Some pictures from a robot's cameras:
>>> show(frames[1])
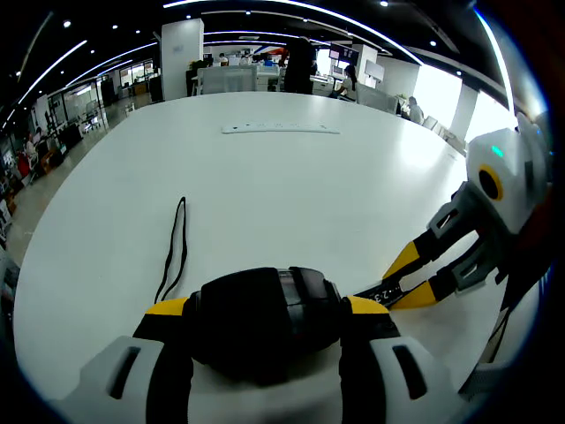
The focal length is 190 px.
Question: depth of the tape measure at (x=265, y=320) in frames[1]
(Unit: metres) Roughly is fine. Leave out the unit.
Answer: 0.07

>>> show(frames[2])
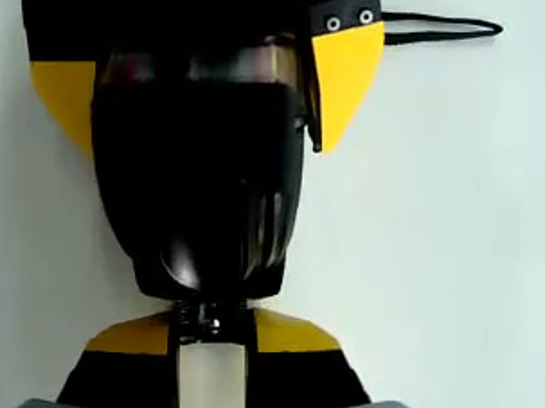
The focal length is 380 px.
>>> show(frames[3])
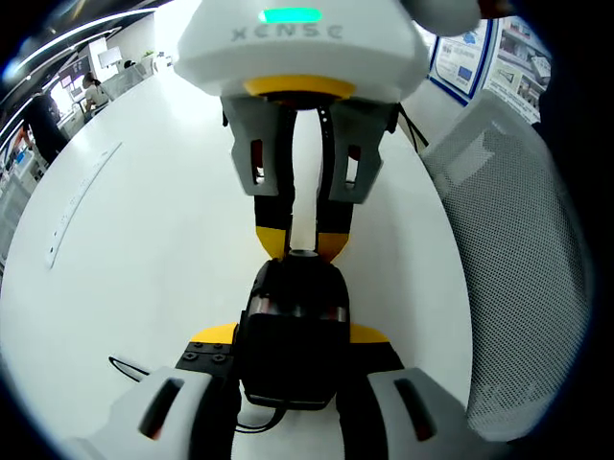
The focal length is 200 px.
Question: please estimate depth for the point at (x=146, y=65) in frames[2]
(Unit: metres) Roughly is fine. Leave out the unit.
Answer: 0.06

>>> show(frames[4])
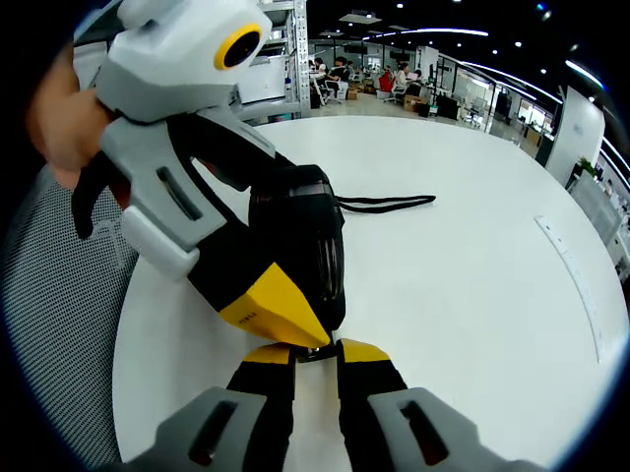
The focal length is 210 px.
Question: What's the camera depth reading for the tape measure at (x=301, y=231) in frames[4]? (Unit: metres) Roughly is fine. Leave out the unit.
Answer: 0.09

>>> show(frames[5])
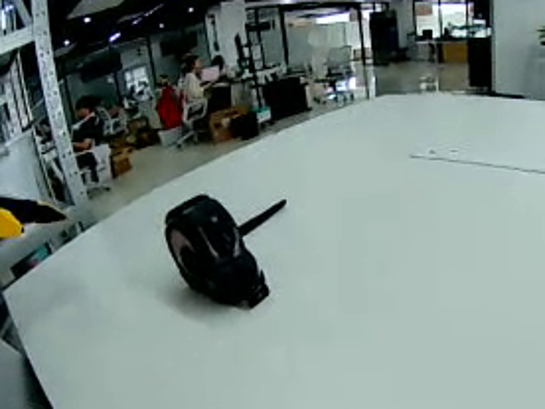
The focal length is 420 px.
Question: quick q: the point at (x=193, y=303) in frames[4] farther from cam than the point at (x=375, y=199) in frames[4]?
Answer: No

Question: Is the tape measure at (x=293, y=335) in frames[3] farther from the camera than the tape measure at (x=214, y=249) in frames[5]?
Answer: No

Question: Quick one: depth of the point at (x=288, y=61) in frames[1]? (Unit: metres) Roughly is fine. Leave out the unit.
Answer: 2.07

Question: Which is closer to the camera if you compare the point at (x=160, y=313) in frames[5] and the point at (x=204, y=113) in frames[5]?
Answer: point at (x=160, y=313) in frames[5]

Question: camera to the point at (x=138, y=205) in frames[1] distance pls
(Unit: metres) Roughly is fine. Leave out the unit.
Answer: 0.20

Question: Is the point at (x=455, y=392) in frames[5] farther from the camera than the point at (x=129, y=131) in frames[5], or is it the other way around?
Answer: point at (x=129, y=131) in frames[5]

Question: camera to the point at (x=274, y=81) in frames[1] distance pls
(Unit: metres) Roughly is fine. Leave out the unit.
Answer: 2.49

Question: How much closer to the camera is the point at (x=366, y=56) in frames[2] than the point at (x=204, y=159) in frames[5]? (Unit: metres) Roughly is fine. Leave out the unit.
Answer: 4.21

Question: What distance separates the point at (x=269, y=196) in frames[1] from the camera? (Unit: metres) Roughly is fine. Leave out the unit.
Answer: 0.23

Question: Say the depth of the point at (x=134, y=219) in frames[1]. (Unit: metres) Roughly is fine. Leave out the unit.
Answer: 0.19

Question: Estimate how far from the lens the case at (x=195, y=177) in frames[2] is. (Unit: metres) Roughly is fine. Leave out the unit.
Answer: 0.07

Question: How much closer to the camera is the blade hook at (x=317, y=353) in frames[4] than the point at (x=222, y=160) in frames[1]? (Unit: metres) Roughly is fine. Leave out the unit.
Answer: 0.18

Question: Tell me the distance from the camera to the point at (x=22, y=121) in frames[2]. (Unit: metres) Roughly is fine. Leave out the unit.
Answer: 0.14

